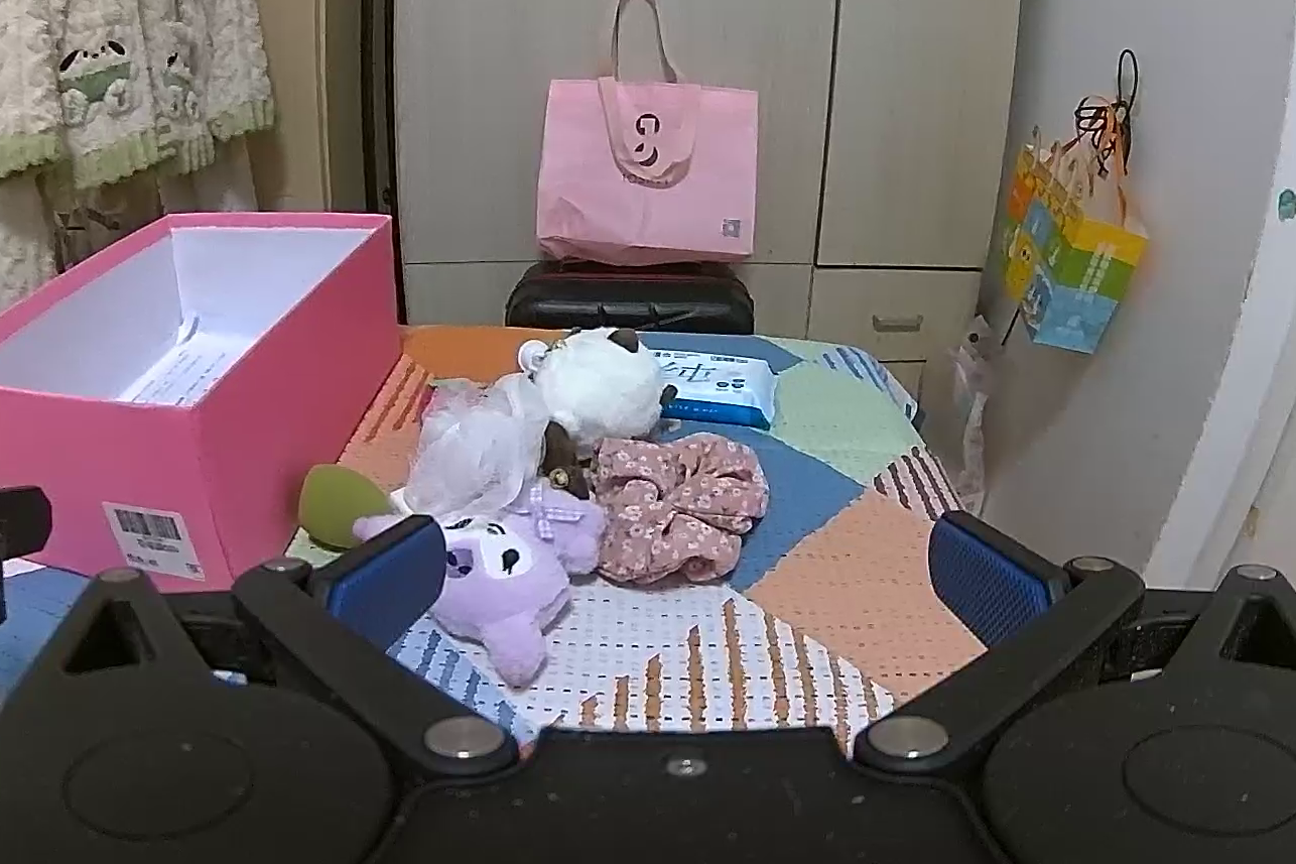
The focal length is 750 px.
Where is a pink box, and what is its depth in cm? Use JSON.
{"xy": [170, 388], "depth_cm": 46.1}
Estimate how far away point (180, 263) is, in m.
0.51
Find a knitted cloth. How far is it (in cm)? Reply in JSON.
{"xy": [115, 24], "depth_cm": 72.3}
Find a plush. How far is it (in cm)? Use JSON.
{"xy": [602, 384], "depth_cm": 41.7}
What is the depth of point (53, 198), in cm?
73.7
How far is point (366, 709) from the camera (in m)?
0.06
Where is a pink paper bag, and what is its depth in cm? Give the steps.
Location: (646, 174)
Edge pixels: (545, 120), (756, 130)
Size in pixels = √((756 − 545)² + (130 − 120)²) = 211 px
True size ≈ 31.2 cm
Distance = focal length × true size ÷ size in pixels = 750 × 31.2 ÷ 211 = 110.9 cm
